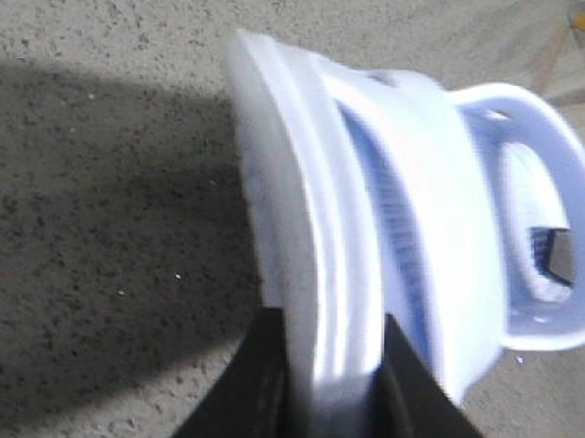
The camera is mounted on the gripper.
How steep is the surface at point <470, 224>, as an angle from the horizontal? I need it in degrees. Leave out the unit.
7
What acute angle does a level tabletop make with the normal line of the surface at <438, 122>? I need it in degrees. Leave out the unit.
72
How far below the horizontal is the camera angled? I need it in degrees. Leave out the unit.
36
